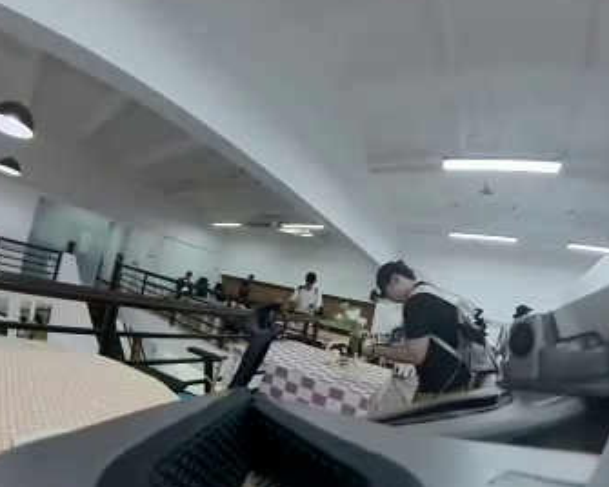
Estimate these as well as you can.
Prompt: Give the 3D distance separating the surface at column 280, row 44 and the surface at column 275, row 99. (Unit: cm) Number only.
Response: 69

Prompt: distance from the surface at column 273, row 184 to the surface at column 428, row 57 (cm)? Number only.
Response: 221

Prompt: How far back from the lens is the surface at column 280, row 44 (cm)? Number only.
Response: 260

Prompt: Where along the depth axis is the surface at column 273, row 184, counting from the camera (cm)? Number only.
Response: 270

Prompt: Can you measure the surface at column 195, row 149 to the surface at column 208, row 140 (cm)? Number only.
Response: 408

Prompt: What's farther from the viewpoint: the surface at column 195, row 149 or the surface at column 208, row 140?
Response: surface at column 195, row 149

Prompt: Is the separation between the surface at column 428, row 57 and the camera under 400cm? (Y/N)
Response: Y

